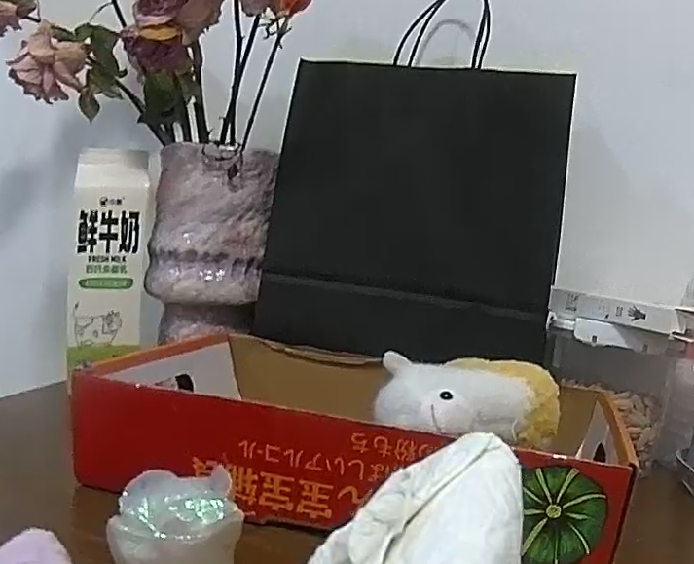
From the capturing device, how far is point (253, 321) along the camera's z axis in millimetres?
656

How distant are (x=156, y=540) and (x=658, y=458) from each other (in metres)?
0.487

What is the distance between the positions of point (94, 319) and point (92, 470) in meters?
0.260

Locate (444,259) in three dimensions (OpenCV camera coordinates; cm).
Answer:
(8.0, -1.9, 60.1)

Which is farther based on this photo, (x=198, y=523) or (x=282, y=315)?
(x=282, y=315)

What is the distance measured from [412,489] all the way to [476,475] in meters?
0.014

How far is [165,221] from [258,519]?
14.11 inches

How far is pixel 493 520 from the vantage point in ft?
0.455

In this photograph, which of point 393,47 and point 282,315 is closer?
point 282,315

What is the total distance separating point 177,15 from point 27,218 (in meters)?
0.426

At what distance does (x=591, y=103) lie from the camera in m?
0.672

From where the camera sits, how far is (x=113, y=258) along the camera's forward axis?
2.150ft

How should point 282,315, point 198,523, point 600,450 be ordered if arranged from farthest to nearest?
1. point 282,315
2. point 600,450
3. point 198,523

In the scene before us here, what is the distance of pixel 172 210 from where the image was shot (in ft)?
2.179

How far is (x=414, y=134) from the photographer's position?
614 mm

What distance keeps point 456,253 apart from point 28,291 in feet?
1.891

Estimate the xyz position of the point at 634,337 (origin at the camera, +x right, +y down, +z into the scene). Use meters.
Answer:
(0.228, 0.038, 0.546)

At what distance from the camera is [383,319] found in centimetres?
61.6

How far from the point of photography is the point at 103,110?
0.843 meters

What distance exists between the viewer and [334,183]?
636mm

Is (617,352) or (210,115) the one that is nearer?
(617,352)

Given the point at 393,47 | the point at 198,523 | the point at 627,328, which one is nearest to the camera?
the point at 198,523

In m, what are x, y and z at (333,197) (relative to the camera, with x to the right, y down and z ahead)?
(-0.013, -0.075, 0.636)
